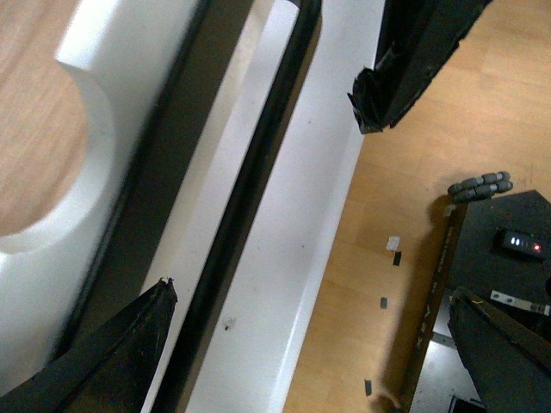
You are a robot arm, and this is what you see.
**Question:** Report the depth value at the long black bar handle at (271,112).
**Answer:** 11.1 centimeters

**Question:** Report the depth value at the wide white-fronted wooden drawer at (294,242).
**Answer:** 25.9 centimeters

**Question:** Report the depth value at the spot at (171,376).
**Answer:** 10.2 centimeters

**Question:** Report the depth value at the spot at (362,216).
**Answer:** 98.2 centimeters

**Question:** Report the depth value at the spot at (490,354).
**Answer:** 8.2 centimeters

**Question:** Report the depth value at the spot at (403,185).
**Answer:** 97.4 centimeters

